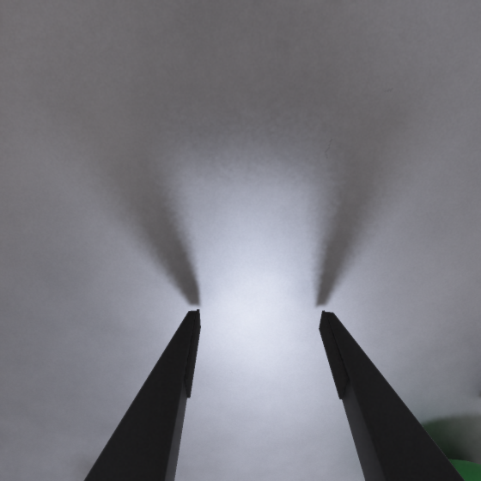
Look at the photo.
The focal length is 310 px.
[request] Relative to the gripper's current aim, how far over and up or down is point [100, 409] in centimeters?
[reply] Left: 9.0 cm, down: 7.6 cm
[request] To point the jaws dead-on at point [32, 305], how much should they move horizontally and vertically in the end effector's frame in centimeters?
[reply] Left: 10.6 cm, up: 0.2 cm
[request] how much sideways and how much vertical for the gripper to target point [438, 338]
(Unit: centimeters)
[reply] Right: 9.1 cm, down: 2.1 cm
